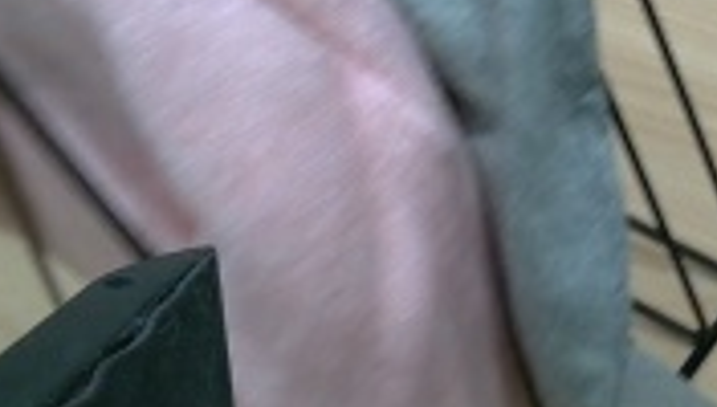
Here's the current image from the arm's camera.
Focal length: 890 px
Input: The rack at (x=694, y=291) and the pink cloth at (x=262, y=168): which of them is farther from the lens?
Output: The rack
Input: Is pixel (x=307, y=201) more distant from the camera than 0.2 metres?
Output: Nope
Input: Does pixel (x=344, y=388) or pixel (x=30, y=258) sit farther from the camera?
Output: Pixel (x=30, y=258)
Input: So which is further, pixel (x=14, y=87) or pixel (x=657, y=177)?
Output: Pixel (x=657, y=177)
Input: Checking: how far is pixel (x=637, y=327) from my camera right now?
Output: 0.294 metres
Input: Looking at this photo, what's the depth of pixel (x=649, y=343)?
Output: 0.289 metres
